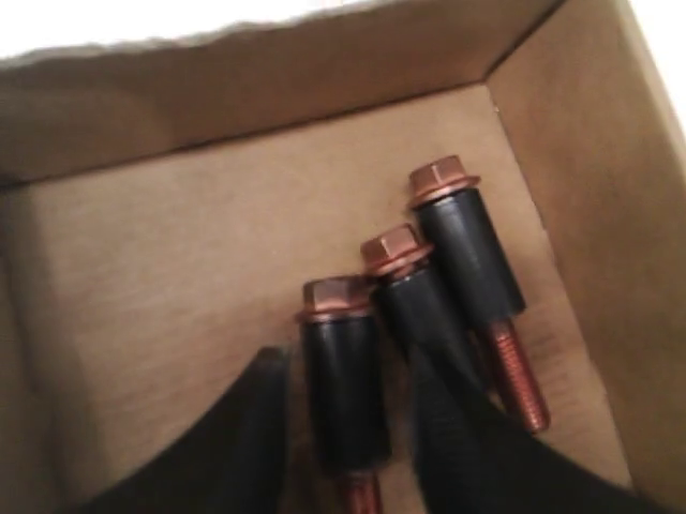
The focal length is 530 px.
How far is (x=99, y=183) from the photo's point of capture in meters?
0.135

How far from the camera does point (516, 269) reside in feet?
0.512

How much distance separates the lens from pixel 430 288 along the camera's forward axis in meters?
0.134

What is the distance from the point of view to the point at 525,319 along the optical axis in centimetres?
15.5

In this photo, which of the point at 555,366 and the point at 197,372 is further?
the point at 555,366

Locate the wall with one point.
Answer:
[568, 171]

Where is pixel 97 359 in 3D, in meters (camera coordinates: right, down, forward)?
(-0.059, 0.030, 0.128)

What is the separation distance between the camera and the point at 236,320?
0.446 ft

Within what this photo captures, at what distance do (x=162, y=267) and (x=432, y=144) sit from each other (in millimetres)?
84

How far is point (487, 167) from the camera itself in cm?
16.0

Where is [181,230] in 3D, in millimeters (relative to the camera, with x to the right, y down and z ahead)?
(-42, -1, 136)

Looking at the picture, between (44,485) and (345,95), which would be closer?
(44,485)

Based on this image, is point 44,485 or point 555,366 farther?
point 555,366

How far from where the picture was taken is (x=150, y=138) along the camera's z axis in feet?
0.431

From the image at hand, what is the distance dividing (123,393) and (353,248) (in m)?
0.067

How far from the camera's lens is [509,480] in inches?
2.62

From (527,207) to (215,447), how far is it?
12.0 centimetres

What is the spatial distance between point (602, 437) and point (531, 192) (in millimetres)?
73
